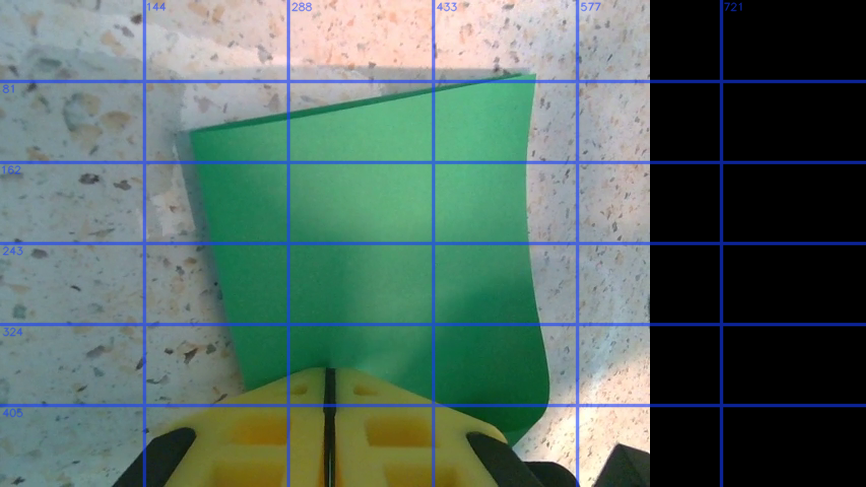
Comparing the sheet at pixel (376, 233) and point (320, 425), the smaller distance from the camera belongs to point (320, 425).
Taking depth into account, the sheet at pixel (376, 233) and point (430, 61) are 4.2 cm apart.
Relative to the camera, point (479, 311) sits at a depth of 11.9 cm.
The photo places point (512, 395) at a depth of 13.8 cm.
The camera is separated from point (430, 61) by 9.1 cm.
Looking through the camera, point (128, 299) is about 7.1 cm away.
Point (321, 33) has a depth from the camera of 7.7 cm.
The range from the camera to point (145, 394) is 7.7 cm.
